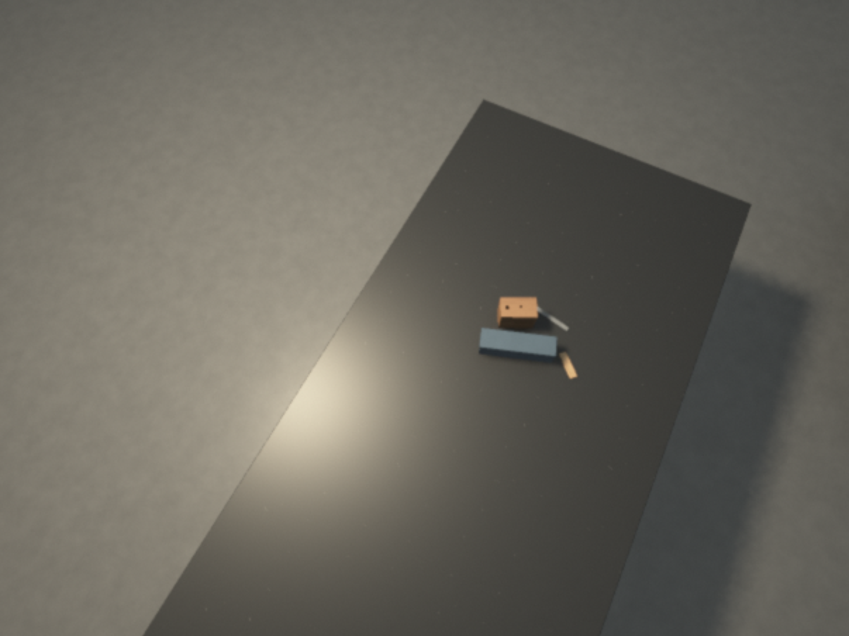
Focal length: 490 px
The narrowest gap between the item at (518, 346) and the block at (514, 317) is 2.5 centimeters.
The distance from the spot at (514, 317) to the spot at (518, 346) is 6.7 centimeters.
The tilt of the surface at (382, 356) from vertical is 90 degrees.
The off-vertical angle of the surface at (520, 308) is 89 degrees.
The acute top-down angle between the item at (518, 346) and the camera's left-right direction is 8 degrees.
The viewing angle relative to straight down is 22 degrees.
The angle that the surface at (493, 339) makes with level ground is 1 degree.
